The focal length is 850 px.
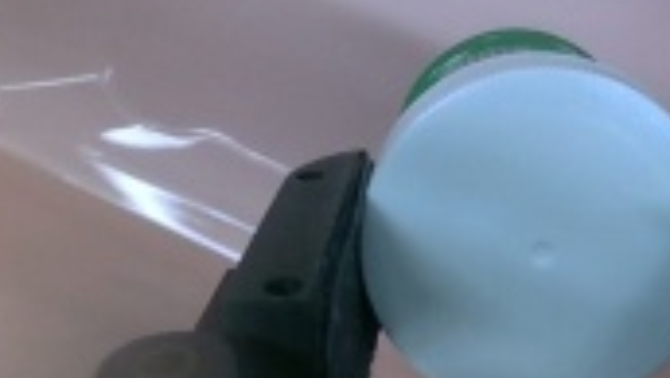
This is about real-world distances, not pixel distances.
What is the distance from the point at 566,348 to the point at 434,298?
15mm

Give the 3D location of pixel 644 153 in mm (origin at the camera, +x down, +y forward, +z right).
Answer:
(-4, 85, 32)

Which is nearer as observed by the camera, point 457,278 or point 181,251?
point 457,278

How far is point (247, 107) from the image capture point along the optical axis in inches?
9.71

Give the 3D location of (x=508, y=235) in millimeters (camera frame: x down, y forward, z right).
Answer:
(5, 88, 19)

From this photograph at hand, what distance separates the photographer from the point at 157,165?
0.26 meters

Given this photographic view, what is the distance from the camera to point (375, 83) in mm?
237

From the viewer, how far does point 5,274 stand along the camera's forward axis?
231mm

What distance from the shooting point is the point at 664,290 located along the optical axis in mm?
88

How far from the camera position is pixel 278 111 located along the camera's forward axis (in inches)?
9.65

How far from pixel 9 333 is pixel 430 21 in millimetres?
131

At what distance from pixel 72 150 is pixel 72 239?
0.091ft

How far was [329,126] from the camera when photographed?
24.3 centimetres

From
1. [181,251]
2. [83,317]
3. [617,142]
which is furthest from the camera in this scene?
[181,251]

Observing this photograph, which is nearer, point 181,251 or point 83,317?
point 83,317

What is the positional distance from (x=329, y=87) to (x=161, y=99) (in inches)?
1.93

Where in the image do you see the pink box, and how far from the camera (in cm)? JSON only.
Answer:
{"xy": [83, 118], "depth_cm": 25.8}

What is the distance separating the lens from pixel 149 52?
0.25m

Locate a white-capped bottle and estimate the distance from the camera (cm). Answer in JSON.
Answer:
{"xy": [543, 266], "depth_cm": 8.8}
